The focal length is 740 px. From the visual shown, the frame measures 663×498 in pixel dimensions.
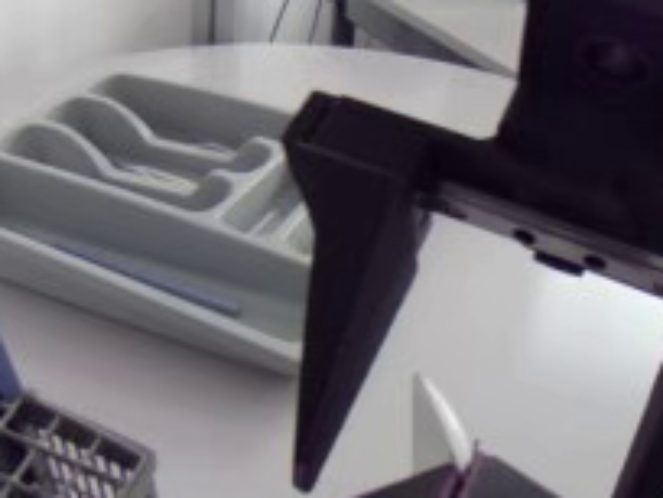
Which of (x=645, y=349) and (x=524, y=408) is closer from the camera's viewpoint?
(x=524, y=408)

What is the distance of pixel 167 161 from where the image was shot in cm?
65.1

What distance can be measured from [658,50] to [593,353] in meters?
0.368

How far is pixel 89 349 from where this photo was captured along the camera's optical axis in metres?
0.462

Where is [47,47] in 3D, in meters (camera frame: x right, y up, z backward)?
(-0.424, 0.289, -0.993)

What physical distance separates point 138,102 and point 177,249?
0.835ft

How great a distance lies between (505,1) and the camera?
4.264ft

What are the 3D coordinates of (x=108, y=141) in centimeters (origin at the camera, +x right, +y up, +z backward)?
(-21.3, 10.0, -67.1)

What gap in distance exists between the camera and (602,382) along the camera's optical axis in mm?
449

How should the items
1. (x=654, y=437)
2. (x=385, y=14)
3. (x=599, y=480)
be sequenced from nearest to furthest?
(x=654, y=437) < (x=599, y=480) < (x=385, y=14)

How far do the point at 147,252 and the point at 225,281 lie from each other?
0.224 feet

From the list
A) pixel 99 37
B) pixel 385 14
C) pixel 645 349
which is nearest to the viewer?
pixel 645 349

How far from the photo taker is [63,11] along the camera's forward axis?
1.004 m

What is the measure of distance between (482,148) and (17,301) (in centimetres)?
41.7

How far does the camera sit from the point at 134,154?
2.173 ft

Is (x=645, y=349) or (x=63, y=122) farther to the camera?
(x=63, y=122)

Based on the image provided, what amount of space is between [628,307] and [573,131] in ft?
1.269

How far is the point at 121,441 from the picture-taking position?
24.5 centimetres

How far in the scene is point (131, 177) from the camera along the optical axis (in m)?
0.604

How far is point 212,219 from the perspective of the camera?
50.9 centimetres

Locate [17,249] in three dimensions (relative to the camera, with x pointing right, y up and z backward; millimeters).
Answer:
(-213, 2, -467)

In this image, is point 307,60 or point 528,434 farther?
point 307,60

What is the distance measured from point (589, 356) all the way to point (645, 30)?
0.369 metres
